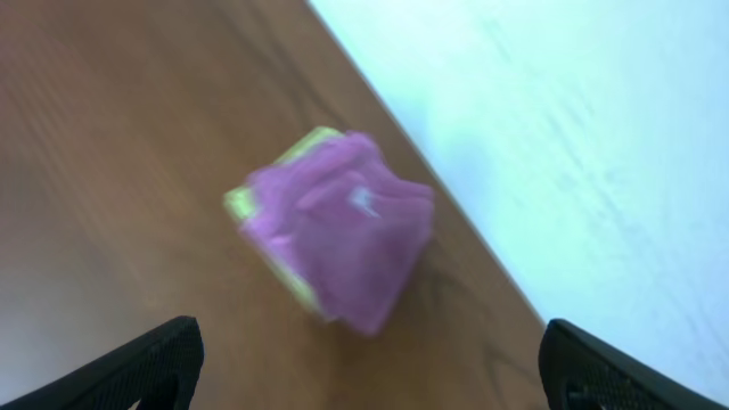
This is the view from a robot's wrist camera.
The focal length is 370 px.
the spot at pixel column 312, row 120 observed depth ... 426 mm
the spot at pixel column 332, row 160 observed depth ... 360 mm
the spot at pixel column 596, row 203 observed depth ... 405 mm
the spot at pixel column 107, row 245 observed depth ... 298 mm
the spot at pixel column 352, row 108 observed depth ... 459 mm
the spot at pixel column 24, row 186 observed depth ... 284 mm
